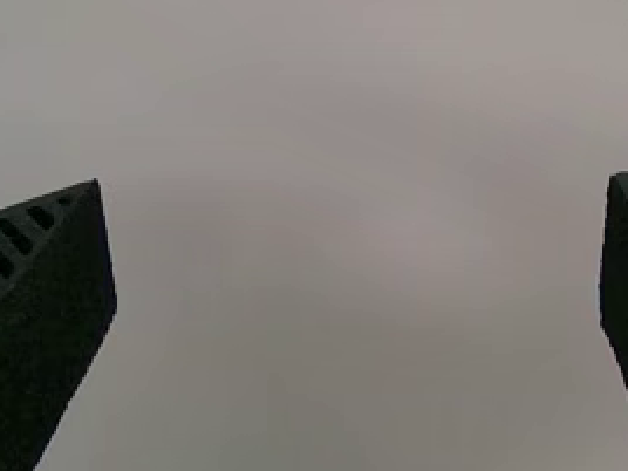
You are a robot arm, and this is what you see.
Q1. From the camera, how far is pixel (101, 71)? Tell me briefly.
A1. 292 millimetres.

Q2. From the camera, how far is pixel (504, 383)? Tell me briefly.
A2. 265 millimetres.

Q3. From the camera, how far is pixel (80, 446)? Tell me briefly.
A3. 239 millimetres.

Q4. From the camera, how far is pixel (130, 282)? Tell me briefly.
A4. 262 millimetres.

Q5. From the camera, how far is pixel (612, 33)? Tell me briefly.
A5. 337 millimetres.

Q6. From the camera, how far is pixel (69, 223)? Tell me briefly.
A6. 129 millimetres.

